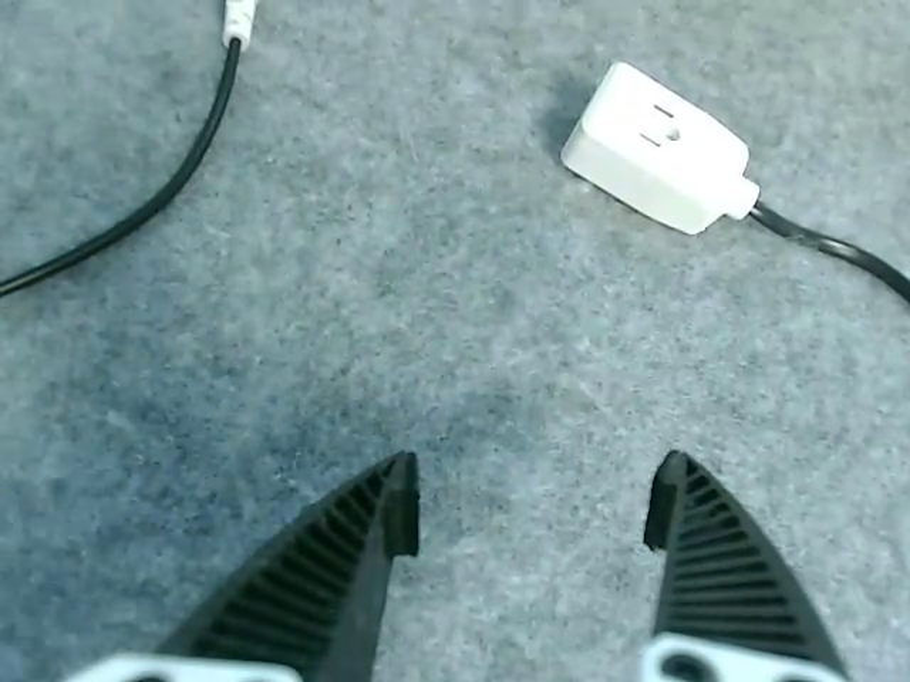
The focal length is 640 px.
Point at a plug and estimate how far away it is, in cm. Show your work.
Location: (643, 142)
Edges: (586, 109), (749, 208)
Size in pixels = √((749 − 586)² + (208 − 109)²) = 191 px
True size ≈ 5.8 cm
Distance = focal length × true size / size in pixels = 640 × 5.8 / 191 = 19.4 cm
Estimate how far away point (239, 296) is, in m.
0.168
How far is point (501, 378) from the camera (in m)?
0.172
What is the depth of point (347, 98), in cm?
19.7
